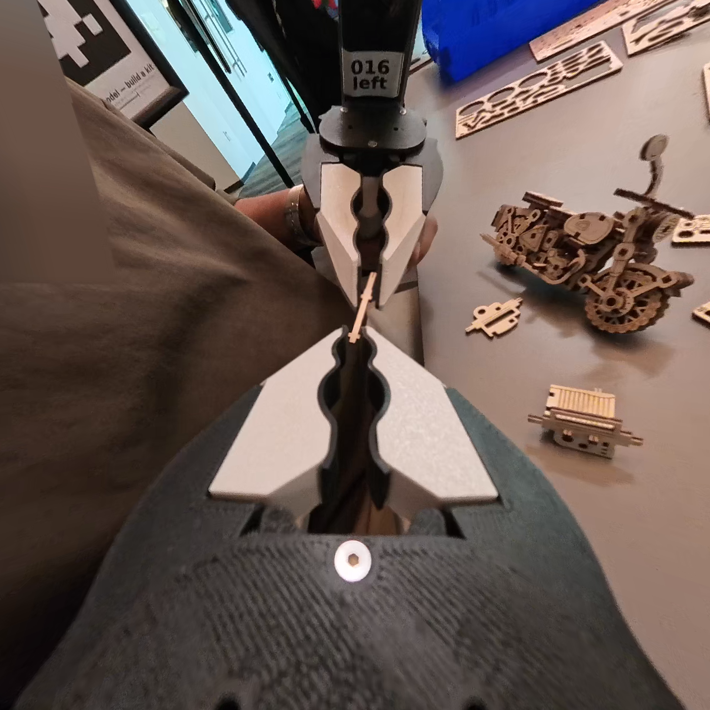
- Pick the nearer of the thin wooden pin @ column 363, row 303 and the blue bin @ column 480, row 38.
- The thin wooden pin.
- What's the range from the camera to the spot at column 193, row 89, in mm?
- About 3342 millimeters.
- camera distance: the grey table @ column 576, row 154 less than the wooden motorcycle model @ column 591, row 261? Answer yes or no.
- No.
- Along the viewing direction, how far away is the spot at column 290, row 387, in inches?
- About 3.7 inches.
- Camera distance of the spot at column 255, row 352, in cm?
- About 22.9 centimeters.
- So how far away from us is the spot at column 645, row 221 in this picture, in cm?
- About 14.9 centimeters.
